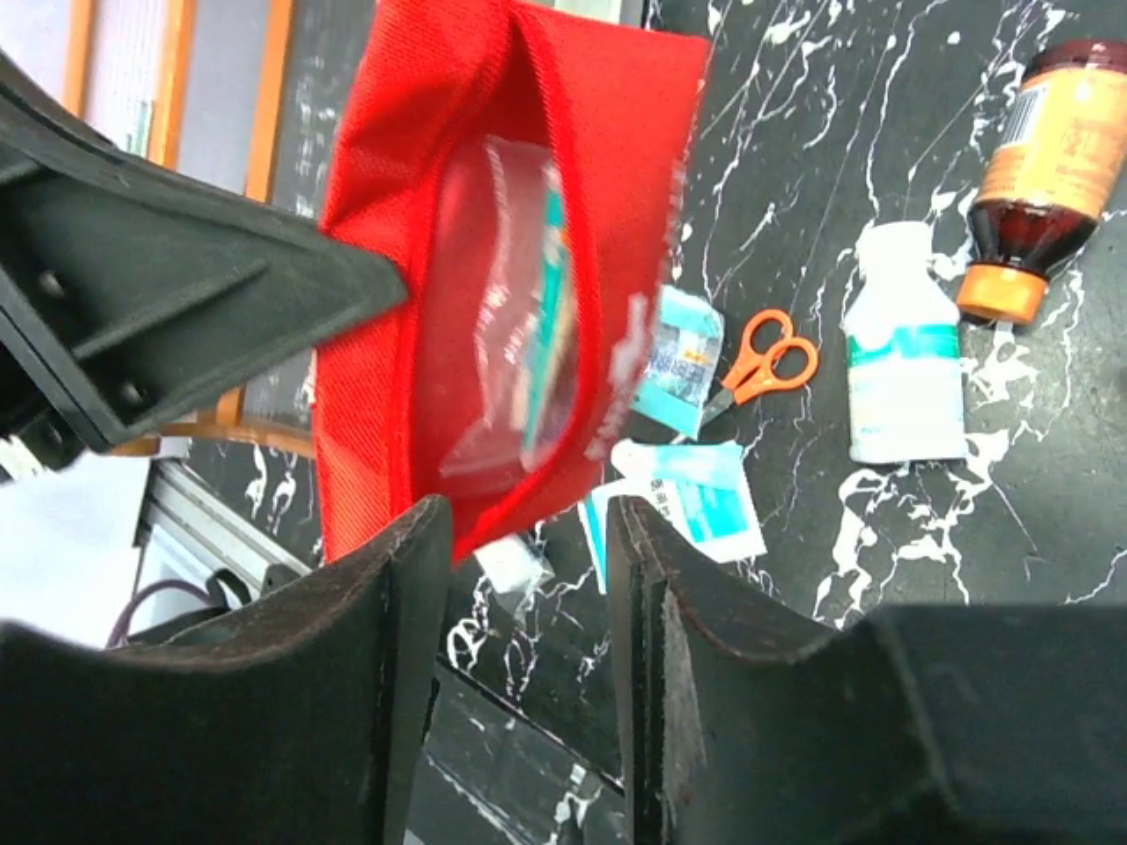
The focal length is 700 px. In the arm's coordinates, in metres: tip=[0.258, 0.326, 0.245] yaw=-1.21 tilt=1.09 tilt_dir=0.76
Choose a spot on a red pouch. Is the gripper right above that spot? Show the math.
Red pouch: at (455, 71)
Spot straight below the gripper: (814, 493)
Offset right in the image ≈ -0.014 m
Offset up in the image ≈ 0.099 m
Image right, in the arm's axes = (cos(yaw), sin(yaw)) = (cos(-1.21), sin(-1.21)) = (0.353, -0.936)
Image up, in the arm's axes = (-sin(yaw), cos(yaw)) = (0.936, 0.353)
Move = offset right × image right + offset up × image up = -0.014 × (0.353, -0.936) + 0.099 × (0.936, 0.353) = (0.088, 0.048) m
Goal = tip + move = (0.258, 0.326) + (0.088, 0.048) = (0.346, 0.374) m
Length of the move = √(0.088² + 0.048²) = 0.100 m
Lined up (within 0.02 m)? 0.100 ≥ 0.02, so no
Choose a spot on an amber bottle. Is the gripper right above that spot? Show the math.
Amber bottle: at (1059, 157)
Spot straight below the gripper: (814, 493)
Offset right in the image ≈ 0.103 m
Offset up in the image ≈ 0.124 m
Image right, in the arm's axes = (cos(yaw), sin(yaw)) = (cos(-1.21), sin(-1.21)) = (0.353, -0.936)
Image up, in the arm's axes = (-sin(yaw), cos(yaw)) = (0.936, 0.353)
Move = offset right × image right + offset up × image up = 0.103 × (0.353, -0.936) + 0.124 × (0.936, 0.353) = (0.152, -0.053) m
Goal = tip + move = (0.258, 0.326) + (0.152, -0.053) = (0.410, 0.273) m
Length of the move = √(0.152² + (-0.053)²) = 0.161 m
Lined up (within 0.02 m)? 0.161 ≥ 0.02, so no
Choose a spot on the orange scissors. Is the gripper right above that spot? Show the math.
Orange scissors: at (749, 379)
Spot straight below the gripper: (814, 493)
Offset right in the image ≈ -0.029 m
Offset up in the image ≈ 0.058 m
Image right, in the arm's axes = (cos(yaw), sin(yaw)) = (cos(-1.21), sin(-1.21)) = (0.353, -0.936)
Image up, in the arm's axes = (-sin(yaw), cos(yaw)) = (0.936, 0.353)
Move = offset right × image right + offset up × image up = -0.029 × (0.353, -0.936) + 0.058 × (0.936, 0.353) = (0.044, 0.048) m
Goal = tip + move = (0.258, 0.326) + (0.044, 0.048) = (0.302, 0.374) m
Length of the move = √(0.044² + 0.048²) = 0.065 m
Lined up (within 0.02 m)? 0.065 ≥ 0.02, so no
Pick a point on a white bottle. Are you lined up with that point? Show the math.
White bottle: at (902, 324)
Spot straight below the gripper: (814, 493)
Offset right in the image ≈ 0.048 m
Offset up in the image ≈ 0.068 m
Image right, in the arm's axes = (cos(yaw), sin(yaw)) = (cos(-1.21), sin(-1.21)) = (0.353, -0.936)
Image up, in the arm's axes = (-sin(yaw), cos(yaw)) = (0.936, 0.353)
Move = offset right × image right + offset up × image up = 0.048 × (0.353, -0.936) + 0.068 × (0.936, 0.353) = (0.081, -0.021) m
Goal = tip + move = (0.258, 0.326) + (0.081, -0.021) = (0.339, 0.305) m
Length of the move = √(0.081² + (-0.021)²) = 0.084 m
Lined up (within 0.02 m)? 0.084 ≥ 0.02, so no
